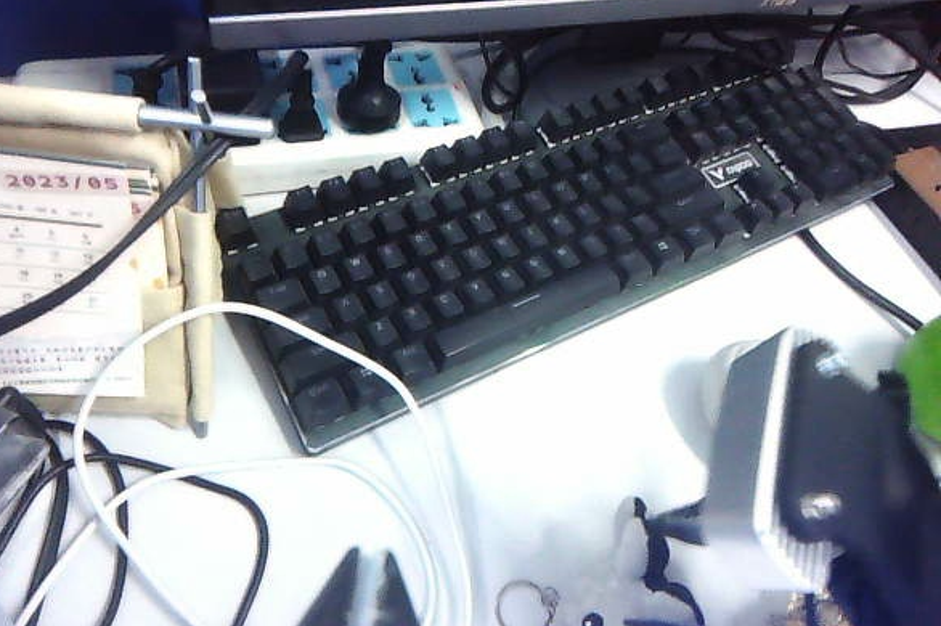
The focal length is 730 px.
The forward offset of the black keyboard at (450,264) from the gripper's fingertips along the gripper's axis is 27.8 centimetres.
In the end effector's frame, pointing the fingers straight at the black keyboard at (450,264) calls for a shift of 1.2 centimetres to the right and 10.6 centimetres down.
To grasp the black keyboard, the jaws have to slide right.
